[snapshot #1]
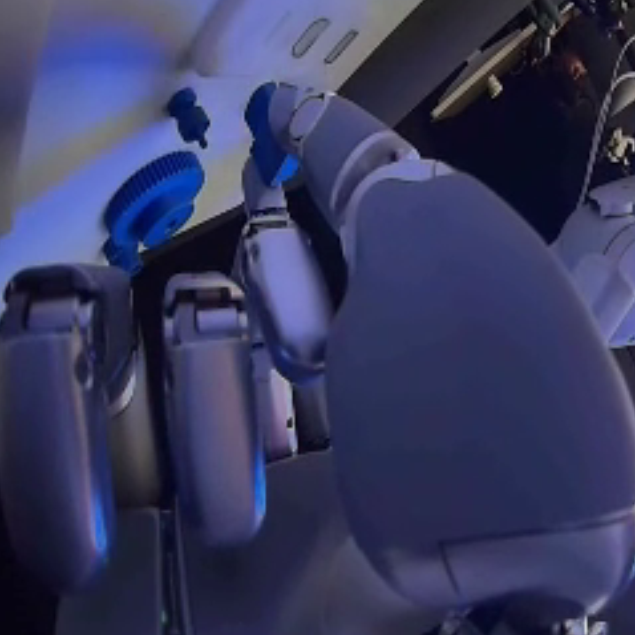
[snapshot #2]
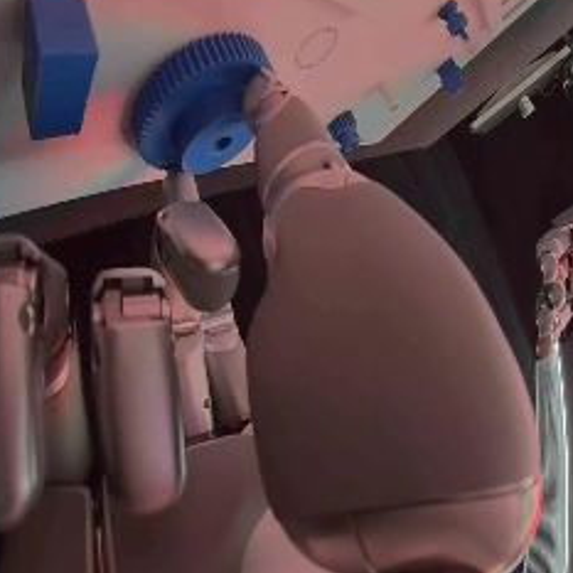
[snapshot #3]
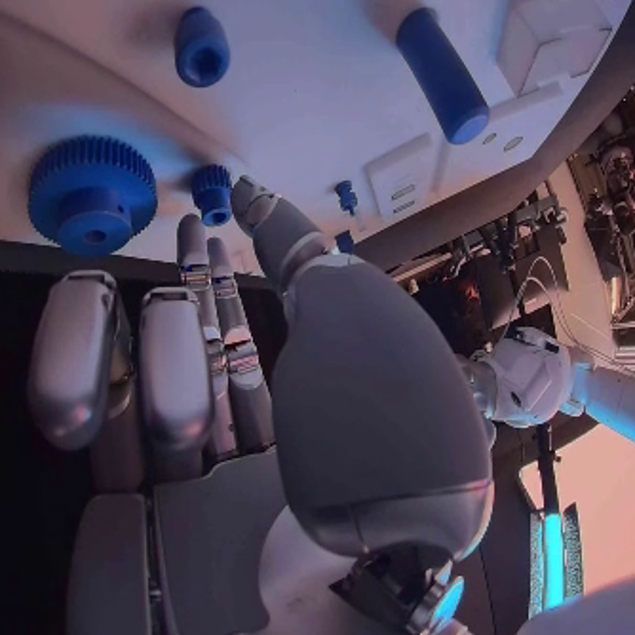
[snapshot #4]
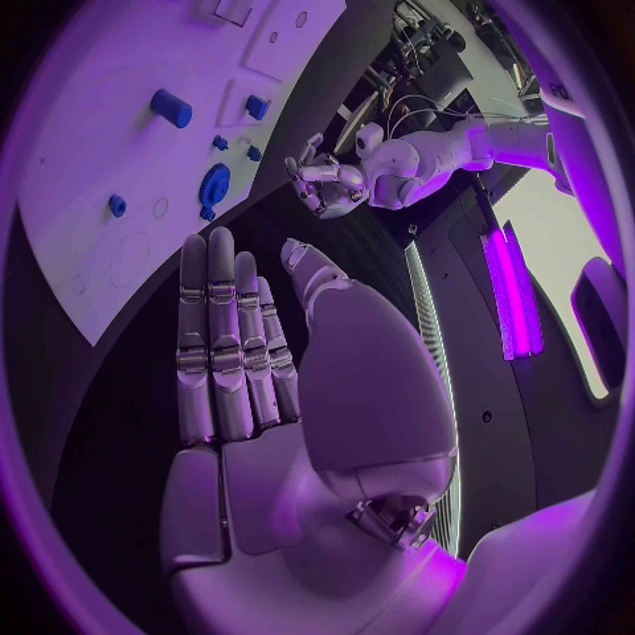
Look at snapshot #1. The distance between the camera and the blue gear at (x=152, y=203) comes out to 17.7 cm.
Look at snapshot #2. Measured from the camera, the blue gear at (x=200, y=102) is 11.1 cm away.
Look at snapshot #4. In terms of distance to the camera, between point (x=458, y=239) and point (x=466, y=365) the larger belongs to point (x=458, y=239).
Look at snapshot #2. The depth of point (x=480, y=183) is 218.3 cm.
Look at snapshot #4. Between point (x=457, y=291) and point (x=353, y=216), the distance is 129.7 cm.
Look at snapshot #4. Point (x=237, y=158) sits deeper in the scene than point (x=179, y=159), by 10.8 cm.
